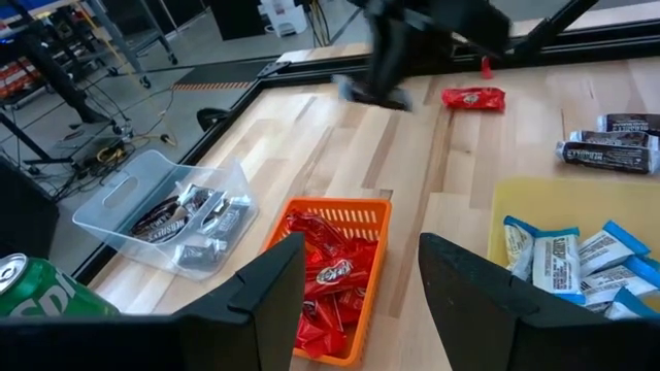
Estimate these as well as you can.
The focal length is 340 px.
Question: Does the dark brown candy bar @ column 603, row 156 fall inside the right half of the frame?
Answer: yes

Question: For someone standing across from the camera and looking straight back at it, is the piled red candy @ column 340, row 257 to the right or left of the dark brown candy bar?
Answer: right

Question: Rotate this image 180 degrees: would the piled red candy @ column 340, row 257 then appear lower than the dark brown candy bar?
Answer: no

